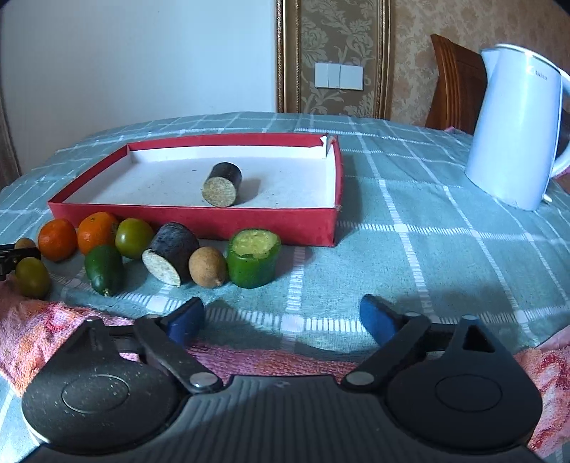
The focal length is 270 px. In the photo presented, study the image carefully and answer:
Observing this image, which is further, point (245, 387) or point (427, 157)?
point (427, 157)

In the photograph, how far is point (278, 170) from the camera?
0.316 m

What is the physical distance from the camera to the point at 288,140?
33.9 centimetres

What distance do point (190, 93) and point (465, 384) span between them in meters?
1.012

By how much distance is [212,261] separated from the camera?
0.162 metres

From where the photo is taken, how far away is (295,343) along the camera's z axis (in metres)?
0.141

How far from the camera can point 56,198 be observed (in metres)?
0.228

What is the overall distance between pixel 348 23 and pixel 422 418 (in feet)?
3.257

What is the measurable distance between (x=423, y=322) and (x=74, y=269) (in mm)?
257

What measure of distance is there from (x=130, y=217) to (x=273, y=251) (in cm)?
12.2

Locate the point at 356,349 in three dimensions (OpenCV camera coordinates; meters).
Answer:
(0.041, 0.063, 0.136)

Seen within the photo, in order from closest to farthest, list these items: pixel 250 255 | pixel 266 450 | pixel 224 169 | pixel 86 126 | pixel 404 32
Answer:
pixel 266 450 → pixel 250 255 → pixel 224 169 → pixel 404 32 → pixel 86 126

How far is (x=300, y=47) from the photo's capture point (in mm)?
696

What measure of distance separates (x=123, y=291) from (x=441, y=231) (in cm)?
27.5

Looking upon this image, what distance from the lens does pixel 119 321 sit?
0.123 m

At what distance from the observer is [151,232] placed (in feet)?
0.632

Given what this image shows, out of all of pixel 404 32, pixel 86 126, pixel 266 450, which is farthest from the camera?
pixel 86 126

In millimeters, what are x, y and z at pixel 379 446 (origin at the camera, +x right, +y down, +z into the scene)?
(18, 38, 35)

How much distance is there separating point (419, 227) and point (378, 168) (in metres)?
0.134

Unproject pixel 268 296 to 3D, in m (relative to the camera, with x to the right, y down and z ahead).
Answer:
(-0.009, 0.038, 0.169)

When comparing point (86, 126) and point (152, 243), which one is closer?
point (152, 243)

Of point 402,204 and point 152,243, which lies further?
point 402,204

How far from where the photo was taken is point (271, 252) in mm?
158
